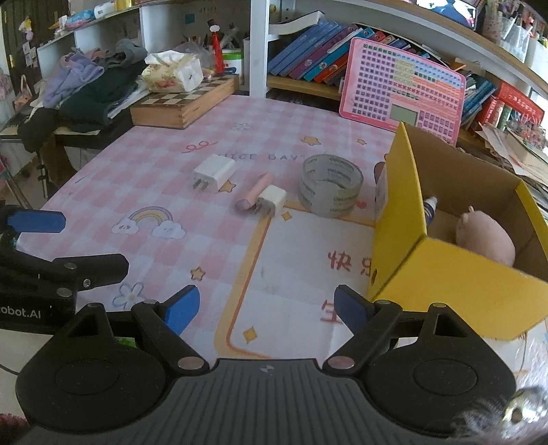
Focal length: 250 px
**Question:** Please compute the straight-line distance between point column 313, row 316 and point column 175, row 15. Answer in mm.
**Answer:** 1039 mm.

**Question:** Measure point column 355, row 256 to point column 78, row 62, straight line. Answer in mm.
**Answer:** 815 mm.

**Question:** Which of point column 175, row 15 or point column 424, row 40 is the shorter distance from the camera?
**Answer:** Point column 424, row 40.

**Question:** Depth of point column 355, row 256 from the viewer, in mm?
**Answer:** 284 mm.

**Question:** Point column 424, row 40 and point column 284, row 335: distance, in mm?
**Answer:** 844 mm.

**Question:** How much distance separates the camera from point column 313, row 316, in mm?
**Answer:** 234 mm.

